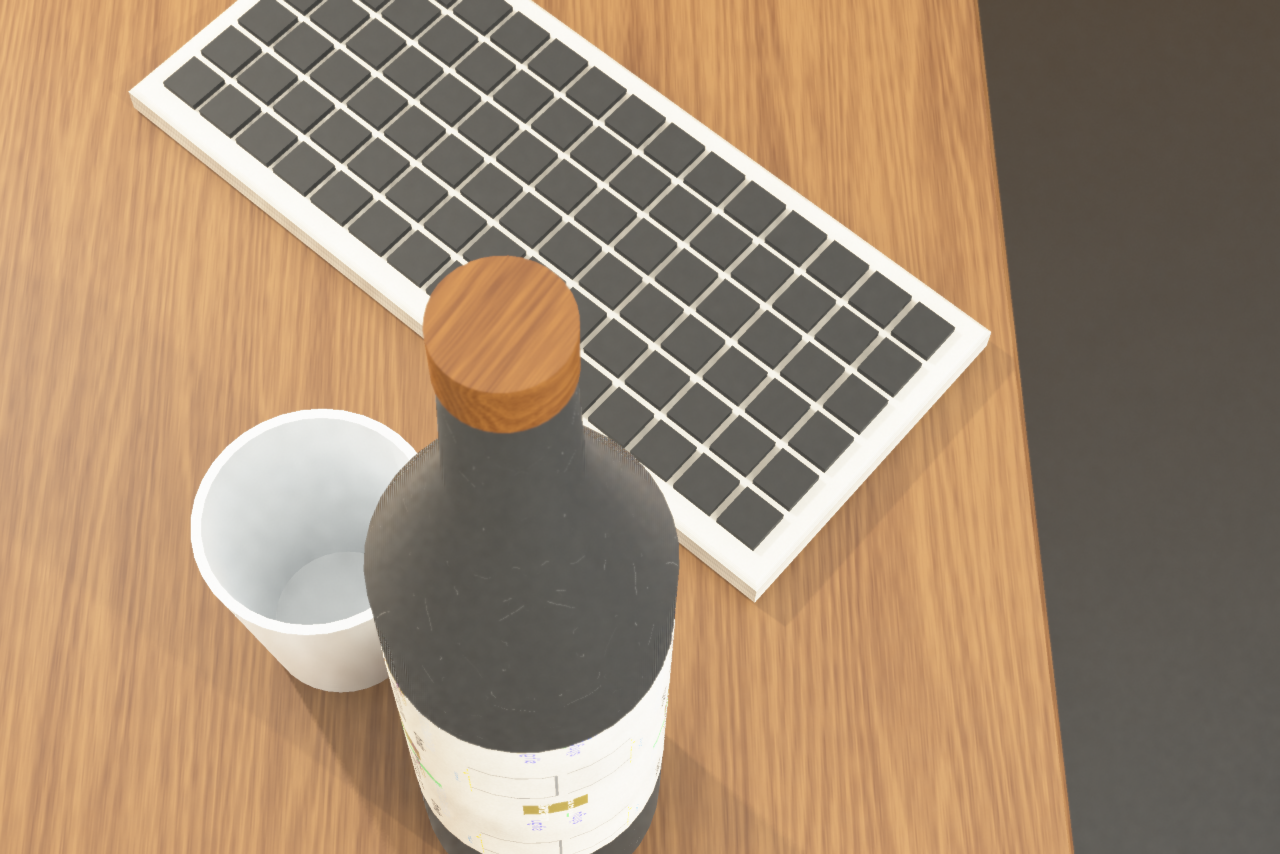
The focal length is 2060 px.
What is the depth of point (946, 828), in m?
0.659
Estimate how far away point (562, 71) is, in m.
0.765
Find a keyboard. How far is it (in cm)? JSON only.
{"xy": [607, 195], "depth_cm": 74.2}
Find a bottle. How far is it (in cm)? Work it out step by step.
Location: (524, 585)
Endpoints: (364, 555), (678, 555)
Size in the image = 678 − 364 = 314 px
Physical size ≈ 7.4 cm
Depth = focal length × physical size / size in the image = 2060 × 7.4 / 314 = 48.5 cm
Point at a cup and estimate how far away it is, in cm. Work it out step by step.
Location: (300, 539)
Endpoints: (281, 663), (313, 410)
Size in the image = √((313 − 281)² + (663 − 410)²) = 255 px
Physical size ≈ 7.9 cm
Depth = focal length × physical size / size in the image = 2060 × 7.9 / 255 = 63.8 cm
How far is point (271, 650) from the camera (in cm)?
63.9
